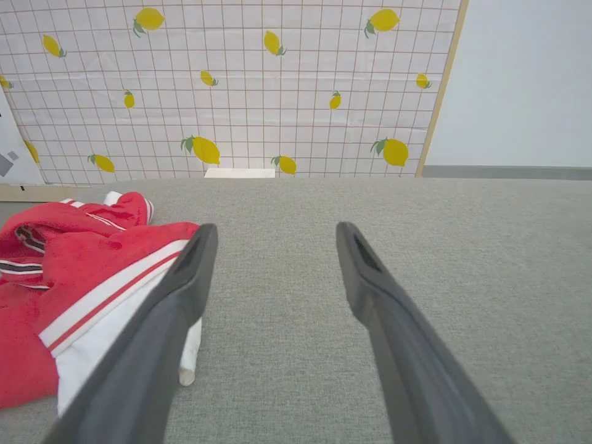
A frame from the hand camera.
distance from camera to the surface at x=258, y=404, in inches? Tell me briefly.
In camera coordinates, the surface at x=258, y=404 has a depth of 7.3 inches.

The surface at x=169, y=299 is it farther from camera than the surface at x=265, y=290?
No.

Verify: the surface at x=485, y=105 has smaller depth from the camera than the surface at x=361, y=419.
No.

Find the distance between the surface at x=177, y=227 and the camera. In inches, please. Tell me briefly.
The surface at x=177, y=227 lies at roughly 10.3 inches from the camera.

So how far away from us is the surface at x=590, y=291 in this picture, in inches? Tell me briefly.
The surface at x=590, y=291 lies at roughly 10.8 inches from the camera.

